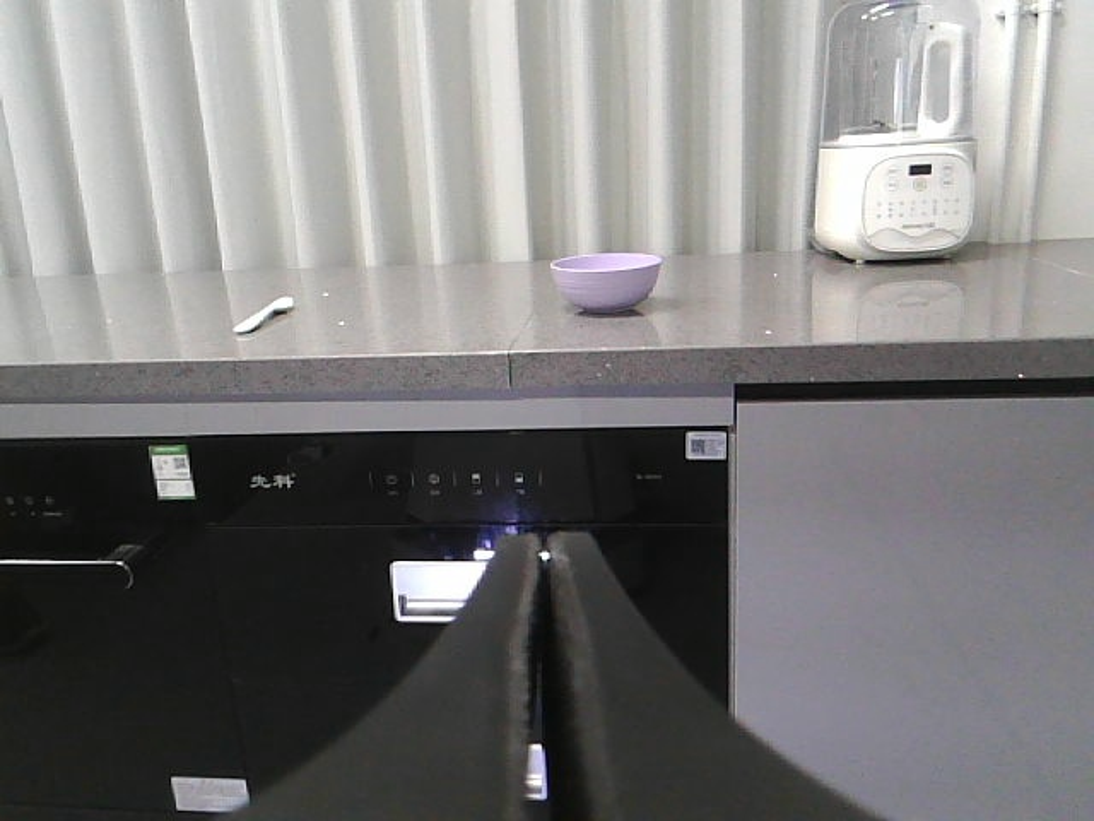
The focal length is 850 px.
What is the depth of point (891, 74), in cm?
123.3
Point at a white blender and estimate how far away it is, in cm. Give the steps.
Location: (896, 127)
Opposite edges: (821, 131), (971, 131)
Size in pixels = 971 - 821 = 150 px
Actual size ≈ 22.7 cm
Depth = focal length × actual size / size in pixels = 850 × 22.7 / 150 = 128.6 cm
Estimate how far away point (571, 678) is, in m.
0.088
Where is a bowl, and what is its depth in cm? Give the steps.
Location: (604, 283)
Opposite edges: (556, 283), (655, 283)
Size in pixels = 655 - 556 = 99 px
Actual size ≈ 11.5 cm
Depth = focal length × actual size / size in pixels = 850 × 11.5 / 99 = 98.7 cm
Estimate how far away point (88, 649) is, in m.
1.028
